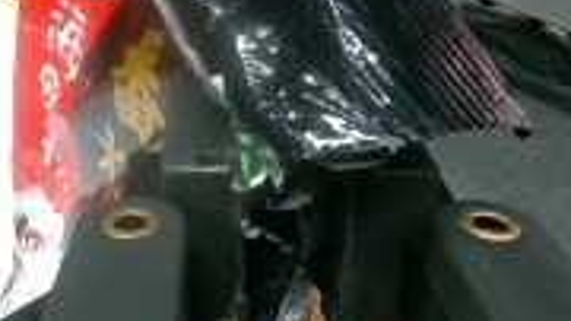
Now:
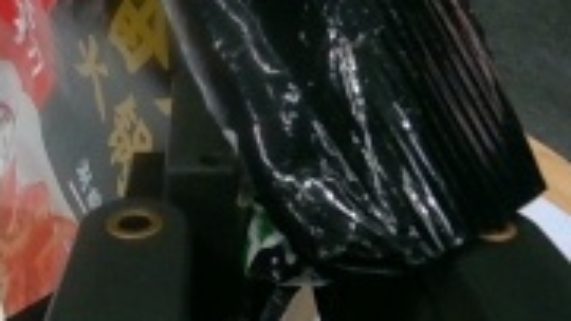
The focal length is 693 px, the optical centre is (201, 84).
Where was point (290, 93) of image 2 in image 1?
moved
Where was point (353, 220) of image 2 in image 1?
moved
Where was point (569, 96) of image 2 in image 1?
out of view
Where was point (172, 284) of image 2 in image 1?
on the gripper
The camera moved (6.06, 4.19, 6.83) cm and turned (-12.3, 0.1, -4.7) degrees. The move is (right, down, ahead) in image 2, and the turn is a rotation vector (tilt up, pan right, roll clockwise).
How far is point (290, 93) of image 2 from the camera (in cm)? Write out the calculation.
Match in image 1: it moved, so can't triangulate
Depth ~ 7.4 cm
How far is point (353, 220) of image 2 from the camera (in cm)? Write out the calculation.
Match in image 1: it moved, so can't triangulate
Depth ~ 7.1 cm
